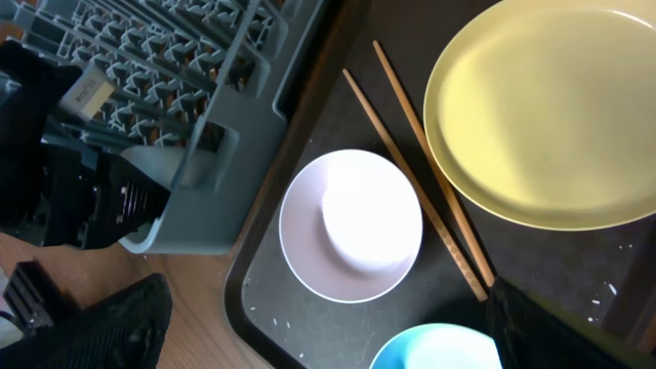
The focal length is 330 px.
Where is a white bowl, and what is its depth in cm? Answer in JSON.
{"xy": [350, 200], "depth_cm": 31.1}
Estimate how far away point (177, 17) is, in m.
0.345
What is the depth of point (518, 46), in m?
0.270
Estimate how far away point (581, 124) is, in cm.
24.4
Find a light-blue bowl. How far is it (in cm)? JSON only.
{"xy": [447, 346], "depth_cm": 25.2}
